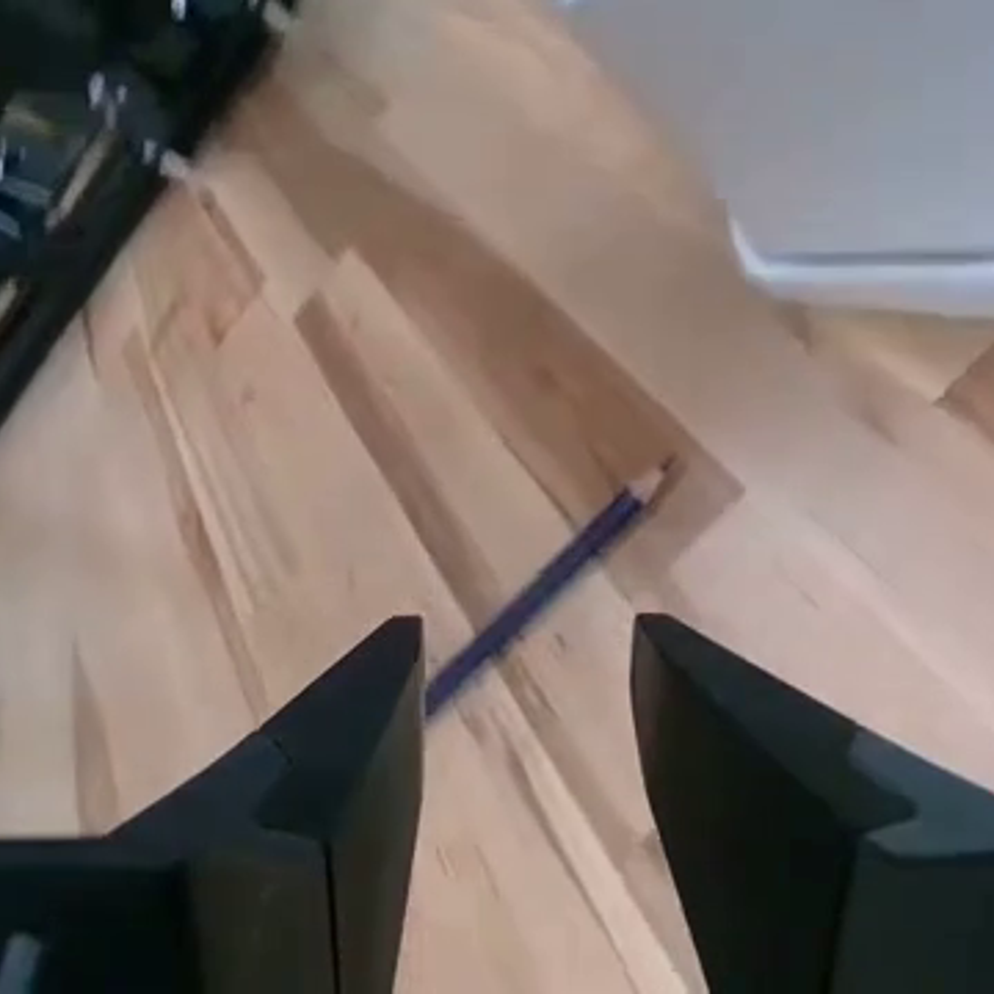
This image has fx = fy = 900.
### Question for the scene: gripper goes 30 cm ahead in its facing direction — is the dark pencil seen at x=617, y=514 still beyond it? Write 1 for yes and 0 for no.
0

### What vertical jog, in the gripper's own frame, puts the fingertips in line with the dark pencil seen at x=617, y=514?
down 3.8 cm

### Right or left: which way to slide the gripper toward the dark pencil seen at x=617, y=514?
right

